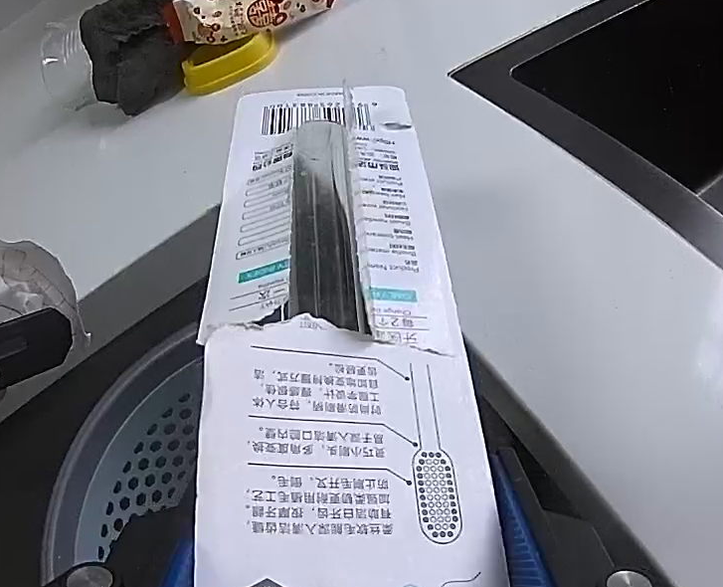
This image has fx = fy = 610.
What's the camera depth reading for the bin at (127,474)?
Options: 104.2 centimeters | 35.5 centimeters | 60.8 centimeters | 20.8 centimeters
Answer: 35.5 centimeters
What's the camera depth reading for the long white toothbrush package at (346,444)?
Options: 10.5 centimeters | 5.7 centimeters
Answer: 10.5 centimeters
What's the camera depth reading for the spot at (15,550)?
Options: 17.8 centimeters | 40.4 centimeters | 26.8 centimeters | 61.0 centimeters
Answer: 40.4 centimeters
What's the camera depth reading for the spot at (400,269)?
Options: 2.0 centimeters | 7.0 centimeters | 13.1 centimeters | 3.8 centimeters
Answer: 13.1 centimeters
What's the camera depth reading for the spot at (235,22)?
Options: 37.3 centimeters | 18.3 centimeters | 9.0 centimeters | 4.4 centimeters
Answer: 37.3 centimeters
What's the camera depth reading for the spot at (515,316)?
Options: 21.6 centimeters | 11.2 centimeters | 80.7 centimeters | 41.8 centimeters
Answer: 21.6 centimeters
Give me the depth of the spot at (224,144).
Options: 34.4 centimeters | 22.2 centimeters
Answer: 34.4 centimeters
